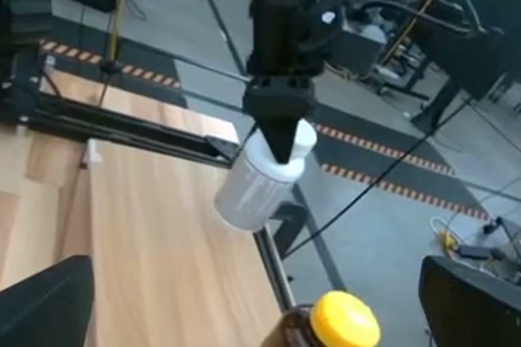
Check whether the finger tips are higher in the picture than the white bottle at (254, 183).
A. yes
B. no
B. no
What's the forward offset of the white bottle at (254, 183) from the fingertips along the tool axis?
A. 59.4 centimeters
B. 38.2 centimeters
B. 38.2 centimeters
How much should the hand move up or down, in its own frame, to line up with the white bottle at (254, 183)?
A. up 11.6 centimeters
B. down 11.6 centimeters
B. down 11.6 centimeters
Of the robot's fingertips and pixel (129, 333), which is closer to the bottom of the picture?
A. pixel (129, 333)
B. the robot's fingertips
A. pixel (129, 333)
